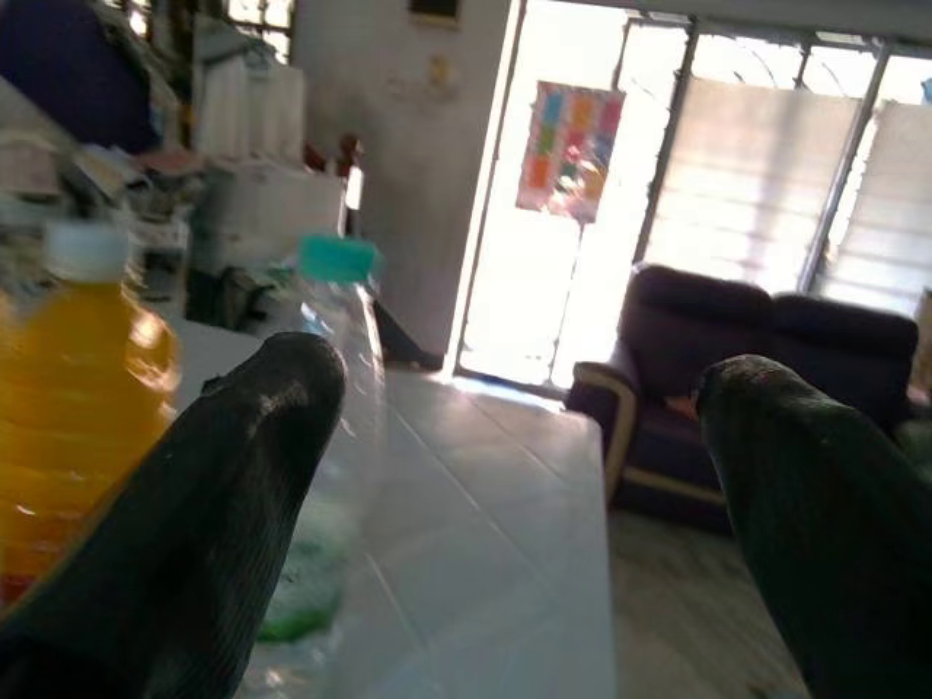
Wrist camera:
### The green cap at 341,261 is the target. Which way does the yellow squeeze bottle have to move in the image to reach it, right or left?
right

### Is the green cap at 341,261 too wide to fit in the gripper, which opens to 4 cm? Reply YES or NO.
NO

